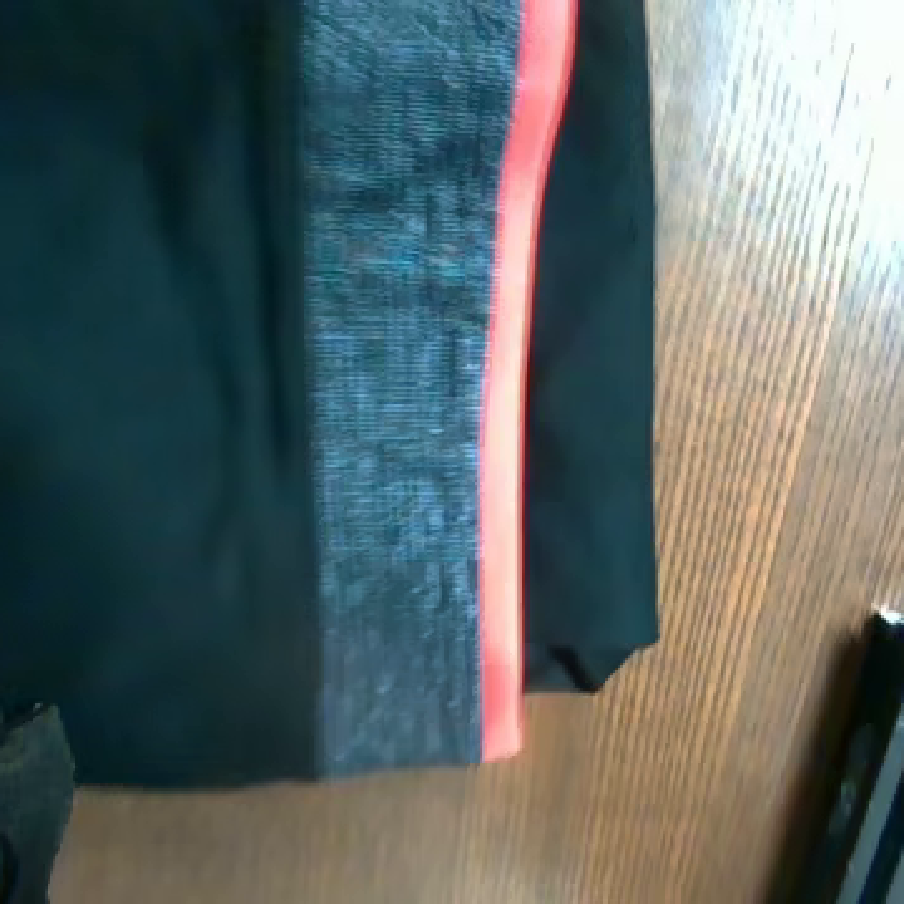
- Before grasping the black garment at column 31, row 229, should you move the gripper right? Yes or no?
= no
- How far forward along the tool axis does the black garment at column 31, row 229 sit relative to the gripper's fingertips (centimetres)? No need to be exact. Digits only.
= 12
